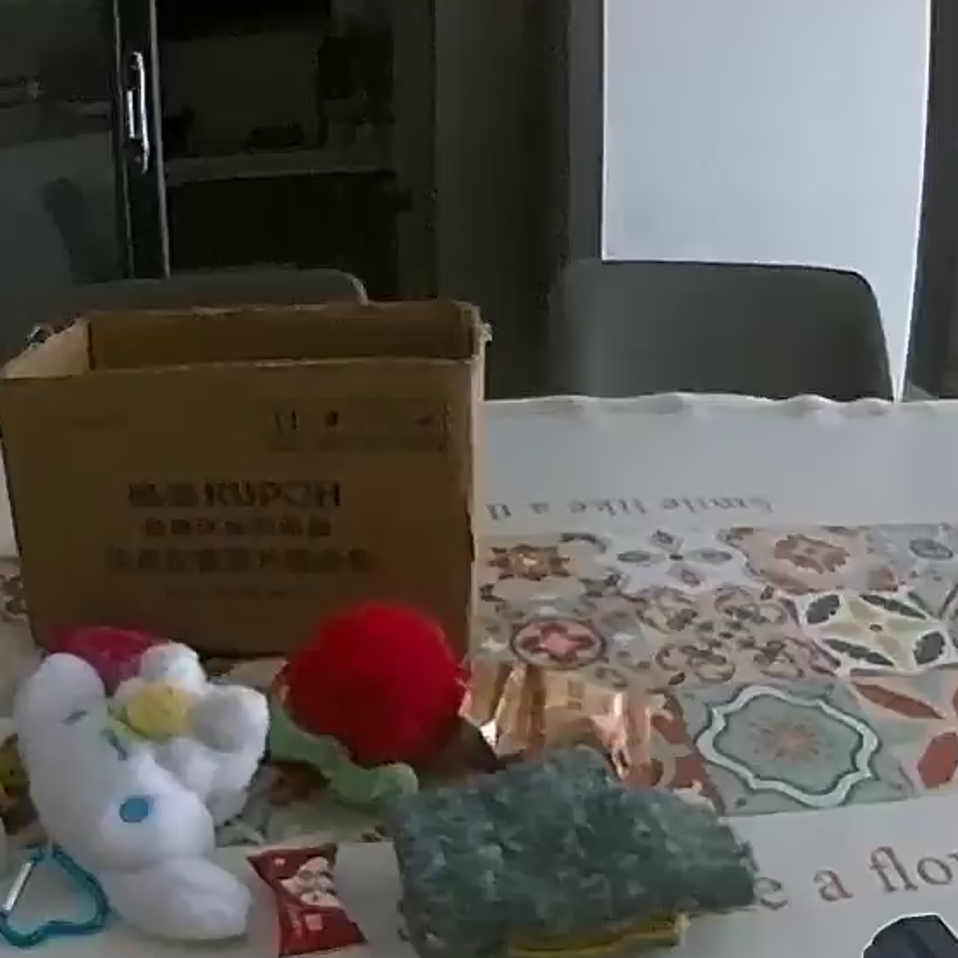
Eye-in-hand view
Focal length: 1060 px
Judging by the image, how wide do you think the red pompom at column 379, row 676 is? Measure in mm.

67 millimetres

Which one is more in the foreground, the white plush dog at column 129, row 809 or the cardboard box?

The white plush dog

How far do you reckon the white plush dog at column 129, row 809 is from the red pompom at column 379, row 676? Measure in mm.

111 millimetres

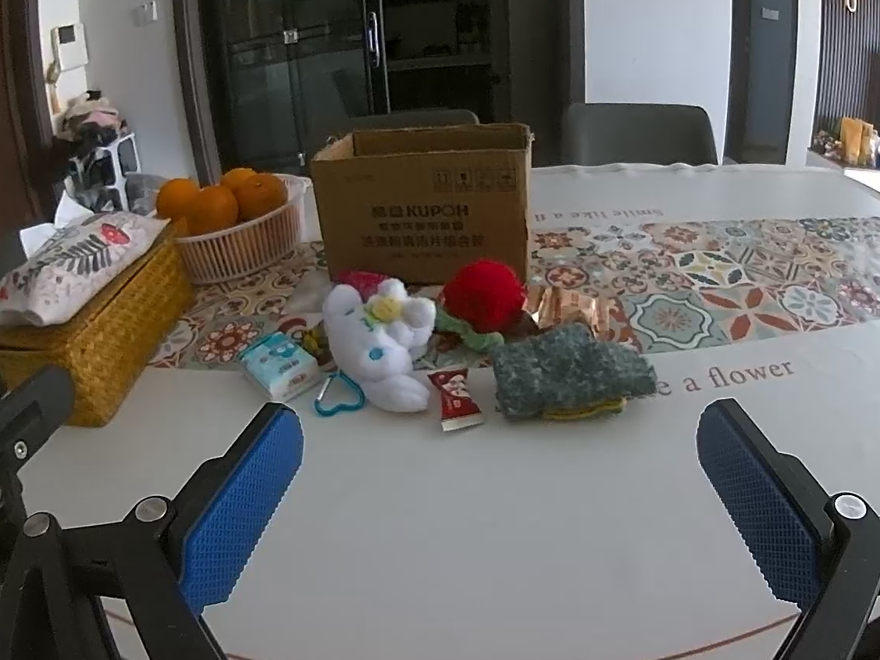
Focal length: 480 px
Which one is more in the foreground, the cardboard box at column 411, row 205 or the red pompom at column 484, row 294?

The red pompom

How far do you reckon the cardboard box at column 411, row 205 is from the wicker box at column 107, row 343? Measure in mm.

348 millimetres

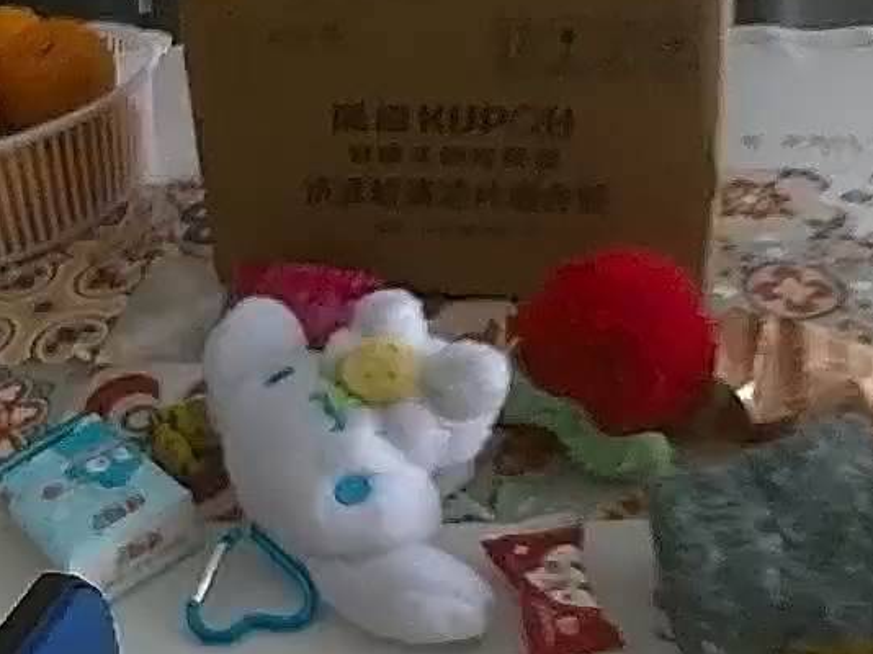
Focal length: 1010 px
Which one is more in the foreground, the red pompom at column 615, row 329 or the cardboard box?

The red pompom

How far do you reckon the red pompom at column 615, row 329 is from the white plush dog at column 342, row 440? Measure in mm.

101 millimetres

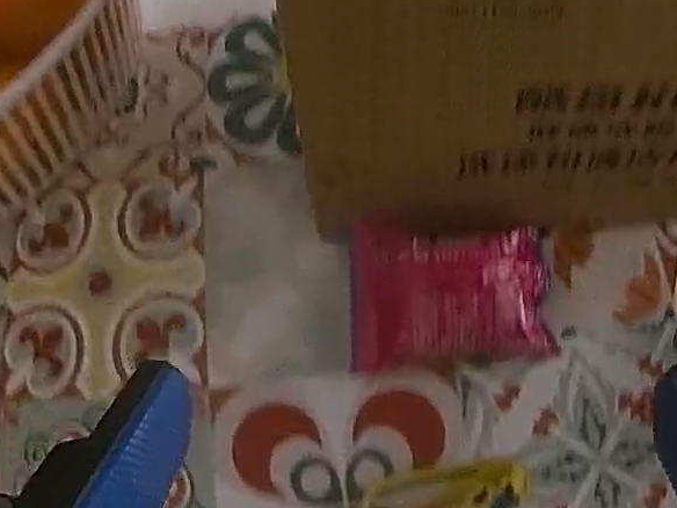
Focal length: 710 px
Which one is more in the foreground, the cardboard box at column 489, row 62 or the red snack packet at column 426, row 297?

The cardboard box

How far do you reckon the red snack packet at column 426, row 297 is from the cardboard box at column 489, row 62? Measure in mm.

93 millimetres

